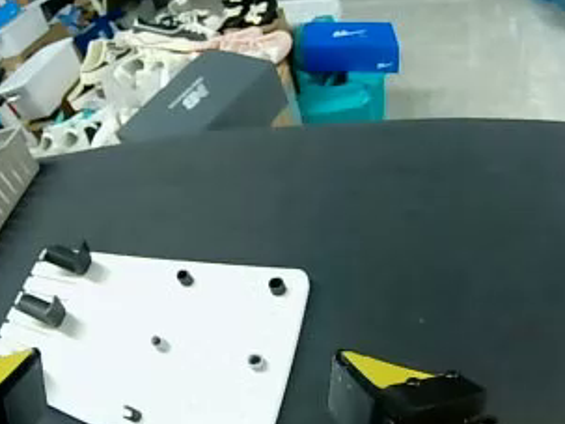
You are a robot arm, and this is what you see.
<question>The spot at (269, 135) — depth?</question>
<answer>436 millimetres</answer>
<question>Find the distance between the spot at (51, 363) and the spot at (478, 324).</question>
<answer>351 millimetres</answer>
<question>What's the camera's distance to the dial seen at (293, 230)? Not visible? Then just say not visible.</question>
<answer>not visible</answer>
